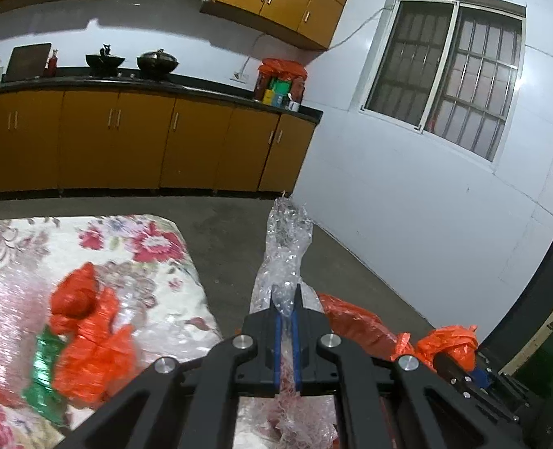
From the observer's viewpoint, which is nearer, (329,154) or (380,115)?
(380,115)

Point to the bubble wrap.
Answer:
(285,250)

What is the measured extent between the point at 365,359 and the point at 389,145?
1.68 m

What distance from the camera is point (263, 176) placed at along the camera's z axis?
2.02m

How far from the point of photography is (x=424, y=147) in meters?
1.27

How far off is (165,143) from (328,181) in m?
1.23

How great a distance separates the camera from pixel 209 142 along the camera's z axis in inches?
63.92

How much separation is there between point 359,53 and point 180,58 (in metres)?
1.44

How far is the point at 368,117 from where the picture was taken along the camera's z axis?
5.228 ft

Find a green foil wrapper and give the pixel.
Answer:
(44, 369)

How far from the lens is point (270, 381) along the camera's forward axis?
6.4cm

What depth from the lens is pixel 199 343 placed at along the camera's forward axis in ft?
0.90

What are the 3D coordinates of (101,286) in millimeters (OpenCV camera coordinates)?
(-254, 87, 291)

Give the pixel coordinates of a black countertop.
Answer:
(164, 82)

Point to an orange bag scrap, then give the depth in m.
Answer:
[91, 353], 0.164 m

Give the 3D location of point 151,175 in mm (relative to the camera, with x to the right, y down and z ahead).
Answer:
(-845, -331, 1525)

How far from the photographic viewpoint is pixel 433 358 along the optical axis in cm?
16.9

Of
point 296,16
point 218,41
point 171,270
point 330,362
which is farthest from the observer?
point 218,41

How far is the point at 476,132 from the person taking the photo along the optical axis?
1.14 meters

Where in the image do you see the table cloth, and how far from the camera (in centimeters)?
(144, 242), 41.1 centimeters

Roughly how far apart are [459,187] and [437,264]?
1.515ft

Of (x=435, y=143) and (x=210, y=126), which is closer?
(x=435, y=143)

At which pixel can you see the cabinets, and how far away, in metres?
(115,139), 1.258 metres
